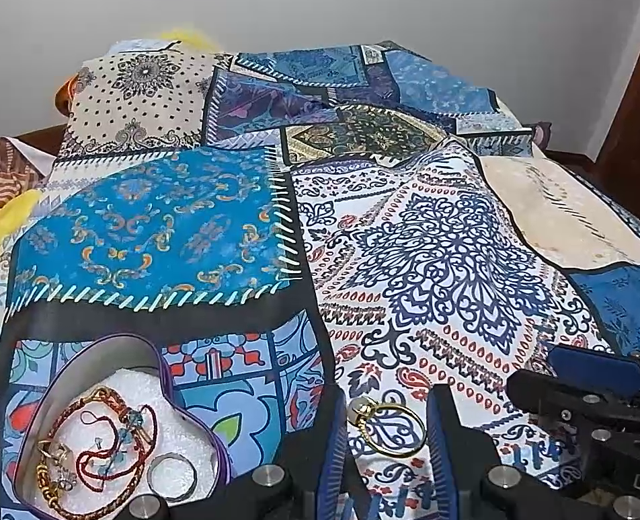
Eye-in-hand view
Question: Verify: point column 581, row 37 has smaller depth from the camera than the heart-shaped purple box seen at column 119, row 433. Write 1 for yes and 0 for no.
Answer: 0

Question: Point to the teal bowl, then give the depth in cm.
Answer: I don't see any teal bowl in this image.

